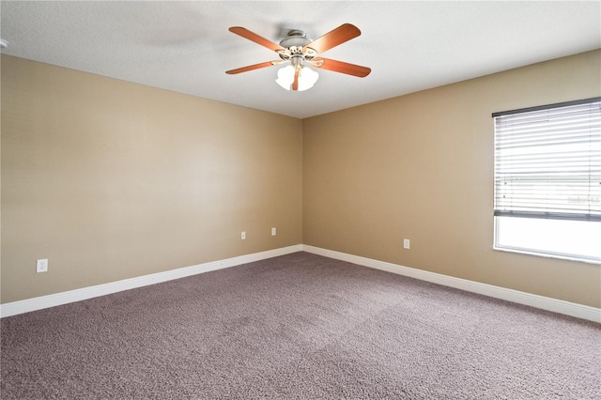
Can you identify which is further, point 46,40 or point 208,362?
point 46,40

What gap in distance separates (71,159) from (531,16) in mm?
4135

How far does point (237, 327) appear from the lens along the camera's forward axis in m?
2.49

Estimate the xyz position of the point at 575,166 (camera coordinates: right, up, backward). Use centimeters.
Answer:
(250, 30, -269)

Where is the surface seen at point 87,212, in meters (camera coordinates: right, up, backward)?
(-2.24, -0.13, -3.12)

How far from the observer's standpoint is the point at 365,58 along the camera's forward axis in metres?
2.73

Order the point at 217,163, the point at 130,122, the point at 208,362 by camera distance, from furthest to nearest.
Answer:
the point at 217,163 → the point at 130,122 → the point at 208,362

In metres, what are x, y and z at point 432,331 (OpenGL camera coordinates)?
(1.08, -1.08, -2.42)

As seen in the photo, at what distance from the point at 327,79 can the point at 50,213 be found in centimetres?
313

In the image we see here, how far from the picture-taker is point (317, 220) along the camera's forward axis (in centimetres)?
504

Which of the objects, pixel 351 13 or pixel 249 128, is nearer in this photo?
pixel 351 13

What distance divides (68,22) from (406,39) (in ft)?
8.26

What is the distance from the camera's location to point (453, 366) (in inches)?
77.2

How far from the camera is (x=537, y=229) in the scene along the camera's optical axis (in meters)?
2.95

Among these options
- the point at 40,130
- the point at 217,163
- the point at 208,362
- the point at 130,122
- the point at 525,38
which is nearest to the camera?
the point at 208,362

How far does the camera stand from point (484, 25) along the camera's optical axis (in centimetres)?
216

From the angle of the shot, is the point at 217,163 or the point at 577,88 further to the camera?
the point at 217,163

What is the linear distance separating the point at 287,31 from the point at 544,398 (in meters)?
2.86

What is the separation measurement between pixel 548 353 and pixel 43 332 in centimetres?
385

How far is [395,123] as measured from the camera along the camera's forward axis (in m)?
3.94

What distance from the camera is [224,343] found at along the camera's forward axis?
7.35ft

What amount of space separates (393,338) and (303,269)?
1965mm

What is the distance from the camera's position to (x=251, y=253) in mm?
4582
